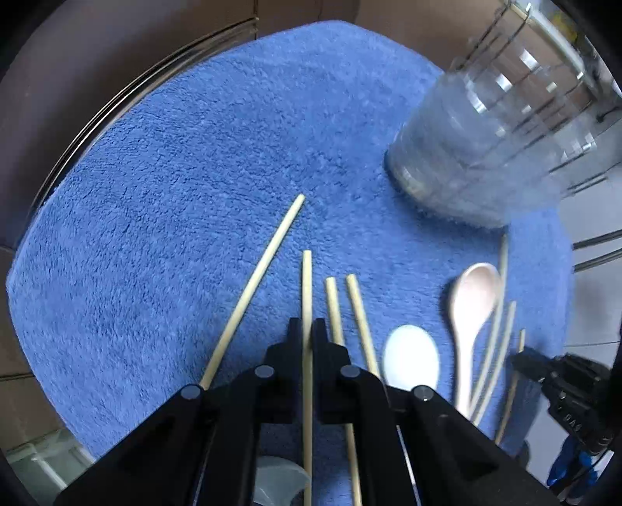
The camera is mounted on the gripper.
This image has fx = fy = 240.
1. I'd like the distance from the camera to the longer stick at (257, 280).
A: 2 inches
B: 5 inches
B
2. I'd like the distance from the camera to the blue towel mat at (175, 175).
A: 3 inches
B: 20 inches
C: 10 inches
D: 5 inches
D
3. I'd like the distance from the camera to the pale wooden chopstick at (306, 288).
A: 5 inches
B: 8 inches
A
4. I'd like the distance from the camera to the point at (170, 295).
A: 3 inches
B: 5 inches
B
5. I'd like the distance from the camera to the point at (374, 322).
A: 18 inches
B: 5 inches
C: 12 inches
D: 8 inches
B
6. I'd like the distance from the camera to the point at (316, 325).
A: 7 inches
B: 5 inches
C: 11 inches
B
